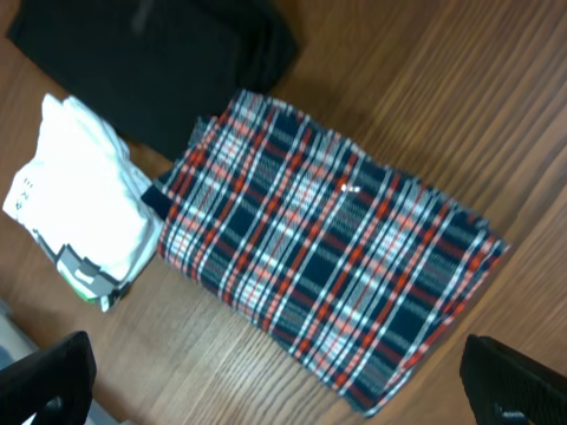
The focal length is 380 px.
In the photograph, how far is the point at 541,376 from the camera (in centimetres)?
7.0

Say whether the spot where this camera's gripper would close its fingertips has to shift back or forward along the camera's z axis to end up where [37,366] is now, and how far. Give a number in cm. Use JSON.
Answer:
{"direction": "back", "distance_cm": 2.2}

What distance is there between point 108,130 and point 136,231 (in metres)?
0.109

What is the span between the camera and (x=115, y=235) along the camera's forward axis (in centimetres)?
36.0

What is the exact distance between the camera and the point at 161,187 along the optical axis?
31.8 cm

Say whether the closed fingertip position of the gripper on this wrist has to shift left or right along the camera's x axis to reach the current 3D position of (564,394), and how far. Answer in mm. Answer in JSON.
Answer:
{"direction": "right", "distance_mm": 47}

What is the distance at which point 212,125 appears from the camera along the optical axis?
0.318m

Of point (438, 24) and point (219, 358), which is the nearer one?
point (438, 24)

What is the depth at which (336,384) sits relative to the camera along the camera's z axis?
293mm

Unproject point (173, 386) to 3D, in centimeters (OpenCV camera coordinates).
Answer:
(-11.3, 17.8, 39.0)

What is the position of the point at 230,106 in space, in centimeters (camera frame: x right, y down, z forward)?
(-4.2, -8.4, 30.6)

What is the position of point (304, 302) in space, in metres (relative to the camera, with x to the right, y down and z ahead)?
(0.016, 0.068, 0.290)

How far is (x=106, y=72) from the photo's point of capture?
0.353 meters

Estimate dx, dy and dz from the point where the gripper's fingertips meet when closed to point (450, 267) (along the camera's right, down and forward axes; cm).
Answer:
(11.1, 0.2, 15.9)

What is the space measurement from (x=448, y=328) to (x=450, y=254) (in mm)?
74

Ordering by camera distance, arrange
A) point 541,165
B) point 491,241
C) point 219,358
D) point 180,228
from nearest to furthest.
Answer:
point 491,241
point 541,165
point 180,228
point 219,358

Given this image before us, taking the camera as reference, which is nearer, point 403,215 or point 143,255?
point 403,215

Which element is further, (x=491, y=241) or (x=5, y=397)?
(x=491, y=241)

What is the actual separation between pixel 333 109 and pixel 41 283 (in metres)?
0.392

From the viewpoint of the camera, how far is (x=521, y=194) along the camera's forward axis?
272 millimetres

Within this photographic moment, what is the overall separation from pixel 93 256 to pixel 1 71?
0.909ft

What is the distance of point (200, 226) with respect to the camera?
0.314 metres

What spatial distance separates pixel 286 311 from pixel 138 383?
0.218m

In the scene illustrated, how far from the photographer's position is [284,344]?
1.018 ft

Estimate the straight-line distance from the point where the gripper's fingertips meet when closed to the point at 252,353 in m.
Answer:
0.280

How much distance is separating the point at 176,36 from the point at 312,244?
0.207m

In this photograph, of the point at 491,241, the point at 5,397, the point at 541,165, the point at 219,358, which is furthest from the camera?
the point at 219,358
